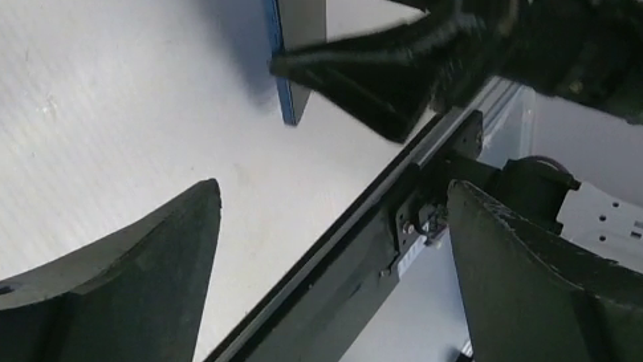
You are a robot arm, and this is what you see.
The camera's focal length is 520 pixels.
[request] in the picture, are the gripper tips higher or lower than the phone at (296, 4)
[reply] lower
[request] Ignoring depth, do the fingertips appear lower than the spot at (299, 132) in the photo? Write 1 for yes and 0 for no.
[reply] 1
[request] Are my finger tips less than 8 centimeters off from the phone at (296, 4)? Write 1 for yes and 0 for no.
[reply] 0
